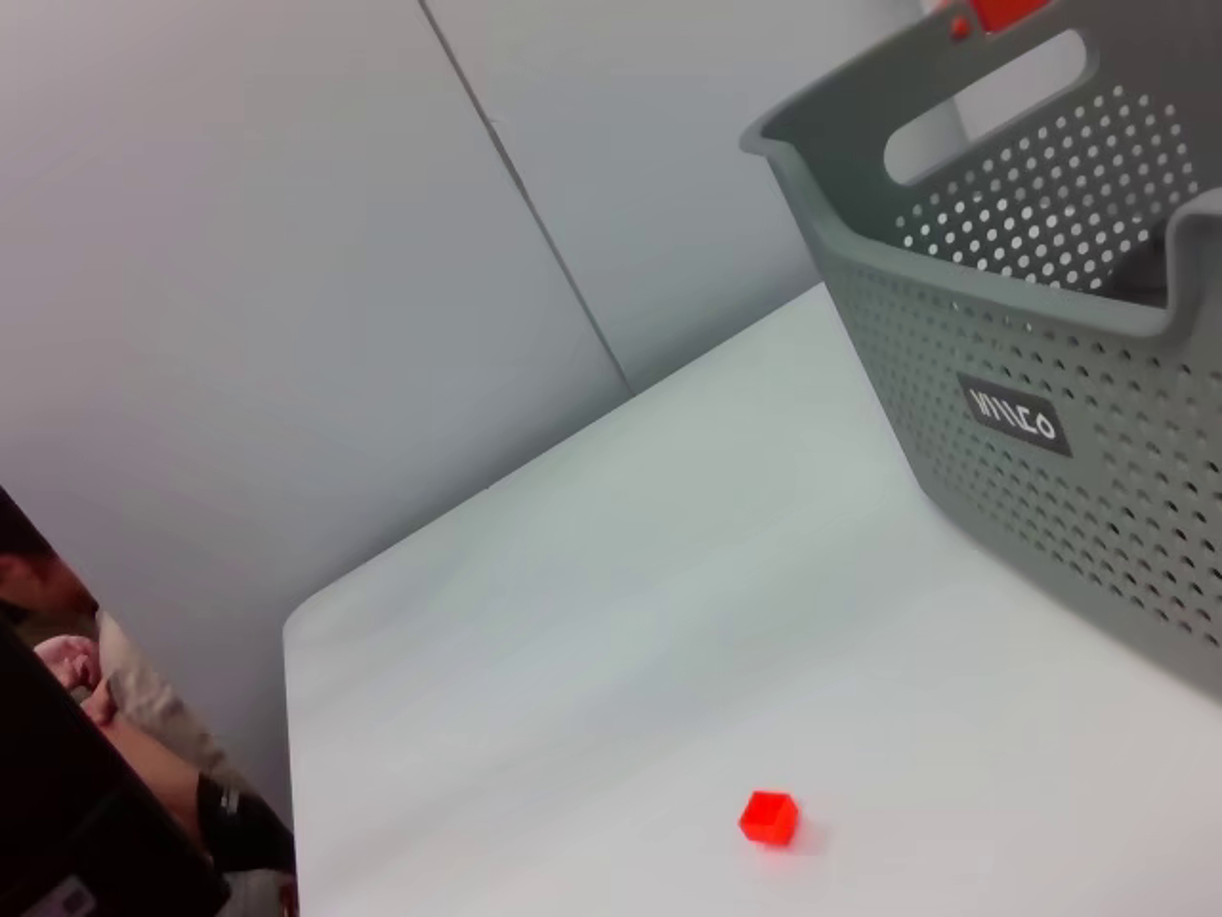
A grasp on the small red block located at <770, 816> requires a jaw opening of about 18 millimeters.
